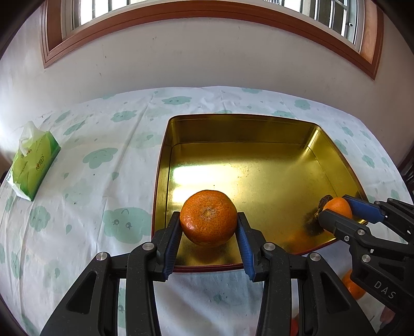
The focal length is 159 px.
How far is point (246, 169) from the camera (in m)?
0.207
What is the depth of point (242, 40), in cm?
36.4
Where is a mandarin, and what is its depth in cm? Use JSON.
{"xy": [208, 218], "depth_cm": 9.9}
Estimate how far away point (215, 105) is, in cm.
31.7
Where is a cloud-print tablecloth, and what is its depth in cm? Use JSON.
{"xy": [103, 160], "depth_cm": 20.9}
